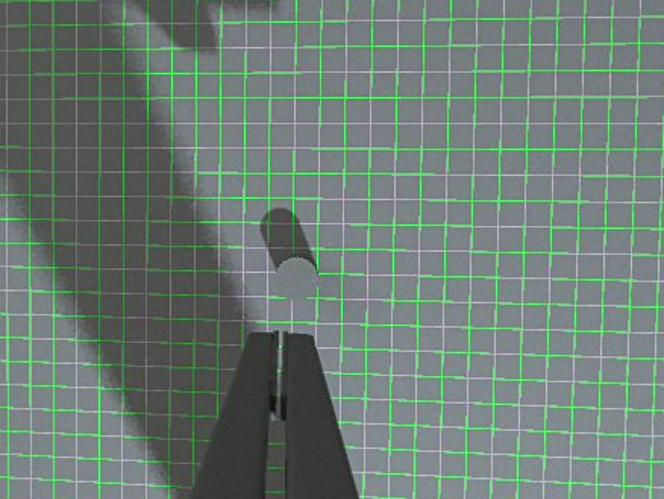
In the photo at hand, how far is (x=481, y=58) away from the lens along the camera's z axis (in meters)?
0.231

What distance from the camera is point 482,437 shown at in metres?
0.250

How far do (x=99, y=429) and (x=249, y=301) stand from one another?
4.78 inches

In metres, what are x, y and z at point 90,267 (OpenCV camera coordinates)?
(-0.147, 0.010, 0.227)

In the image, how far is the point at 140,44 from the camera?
0.712 ft

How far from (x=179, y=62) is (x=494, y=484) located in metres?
0.304

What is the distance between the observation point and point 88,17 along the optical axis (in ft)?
0.701

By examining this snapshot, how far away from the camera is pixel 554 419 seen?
0.252 meters

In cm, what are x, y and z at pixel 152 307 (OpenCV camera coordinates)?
(-10.9, 3.4, 23.1)

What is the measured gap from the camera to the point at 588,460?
0.255 m

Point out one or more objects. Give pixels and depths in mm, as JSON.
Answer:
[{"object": "cap", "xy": [297, 276], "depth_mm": 209}]

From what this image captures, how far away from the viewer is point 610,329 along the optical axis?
24.9 centimetres

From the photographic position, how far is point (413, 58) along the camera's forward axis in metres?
0.228
